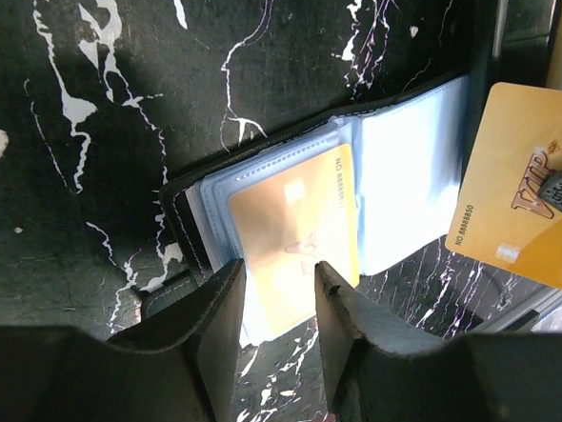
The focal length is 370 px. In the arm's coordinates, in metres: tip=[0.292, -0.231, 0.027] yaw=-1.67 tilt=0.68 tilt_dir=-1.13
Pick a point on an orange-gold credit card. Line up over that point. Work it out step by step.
Orange-gold credit card: pixel (531, 133)
Going straight down, the gripper lands at: (270, 260)
Gap right in the image ≈ 0.094 m
Gap up in the image ≈ 0.050 m
Image right, in the arm's axes = (cos(yaw), sin(yaw)) = (cos(-1.67), sin(-1.67)) = (-0.099, -0.995)
Image up, in the arm's axes = (-sin(yaw), cos(yaw)) = (0.995, -0.099)
Move = gap right · image right + gap up · image up = 0.094 · (-0.099, -0.995) + 0.050 · (0.995, -0.099) = (0.040, -0.098) m
New position = tip + move = (0.292, -0.231) + (0.040, -0.098) = (0.332, -0.329) m
Distance to move = √(0.040² + (-0.098)²) = 0.106 m
Lined up before moving (within 0.02 m)? 0.106 ≥ 0.02, so no
